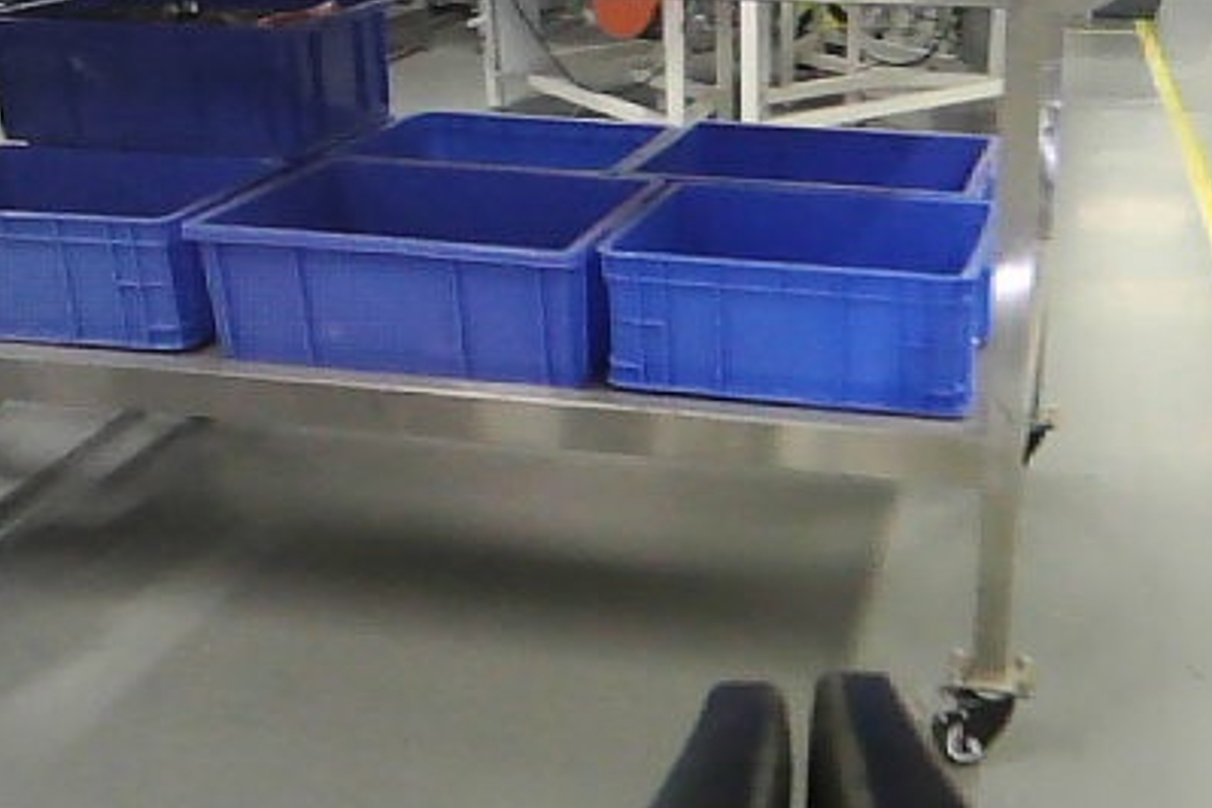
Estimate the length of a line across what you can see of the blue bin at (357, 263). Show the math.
Physical size ≈ 43.8 cm
Edges: (203, 251), (599, 282)
Size in pixels = √((599 - 203)² + (282 - 251)²) = 397 px
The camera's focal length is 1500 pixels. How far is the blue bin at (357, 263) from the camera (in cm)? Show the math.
Distance = focal length × physical size / size in pixels = 1500 × 43.8 / 397 = 165.5 cm
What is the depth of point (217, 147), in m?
1.978
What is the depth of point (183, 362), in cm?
165.5
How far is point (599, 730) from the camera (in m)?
1.716
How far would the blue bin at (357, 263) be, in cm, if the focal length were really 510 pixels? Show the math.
Distance = focal length × physical size / size in pixels = 510 × 43.8 / 397 = 56.3 cm
